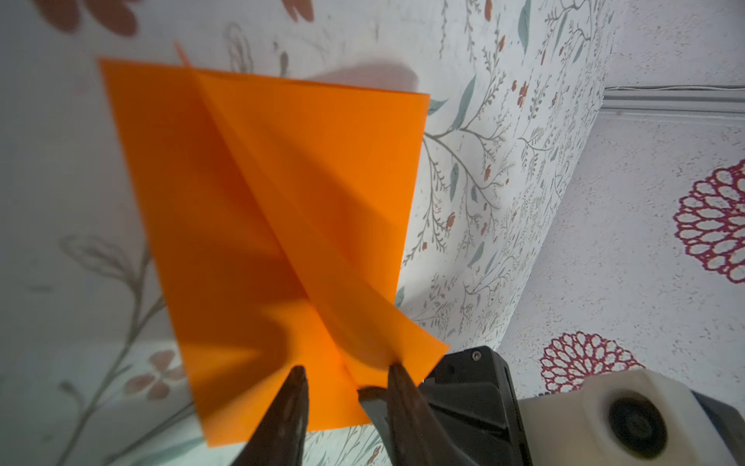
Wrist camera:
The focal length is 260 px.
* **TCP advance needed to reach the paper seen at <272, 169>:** 11 millimetres
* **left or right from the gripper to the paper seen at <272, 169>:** left
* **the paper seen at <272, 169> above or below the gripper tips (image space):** above
